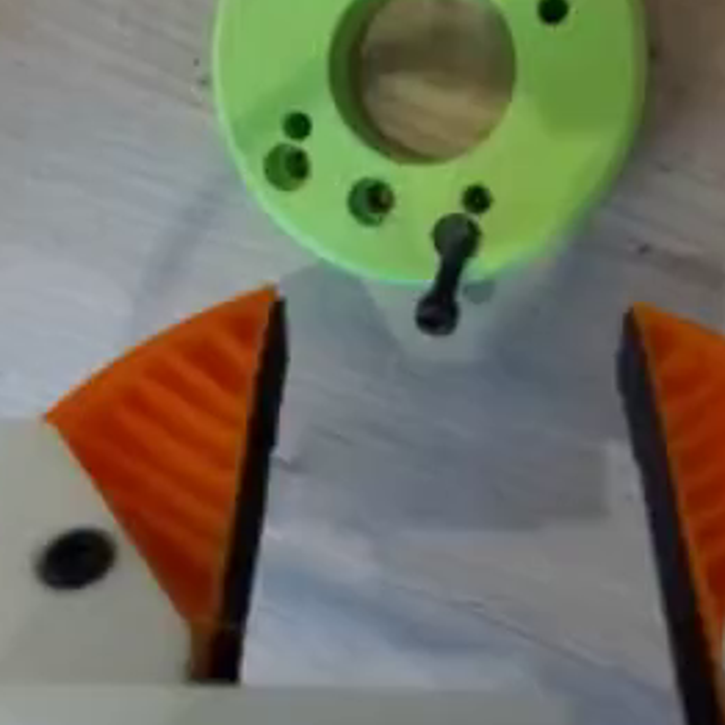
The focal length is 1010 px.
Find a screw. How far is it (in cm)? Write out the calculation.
Position in the image: (444, 275)
Endpoints: (432, 332), (461, 217)
Size in pixels = √((461 − 432)² + (332 − 217)²) = 119 px
Actual size ≈ 2.5 cm
Distance = focal length × actual size / size in pixels = 1010 × 2.5 / 119 = 21.2 cm
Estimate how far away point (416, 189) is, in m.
0.21
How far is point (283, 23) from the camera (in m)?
0.21
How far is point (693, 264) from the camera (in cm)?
22.2
